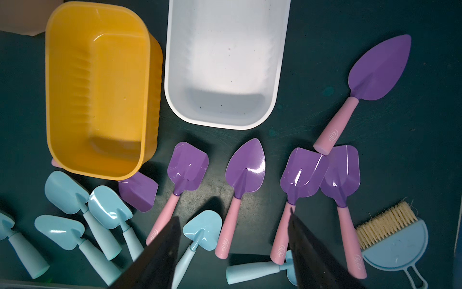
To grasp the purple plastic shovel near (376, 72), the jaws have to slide right.
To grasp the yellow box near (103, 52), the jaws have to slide left.
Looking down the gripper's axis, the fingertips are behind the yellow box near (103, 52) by 27 centimeters.
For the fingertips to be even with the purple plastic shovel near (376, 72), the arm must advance 22 centimeters.
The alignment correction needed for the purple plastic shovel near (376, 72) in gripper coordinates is 24 centimeters right and 6 centimeters up.
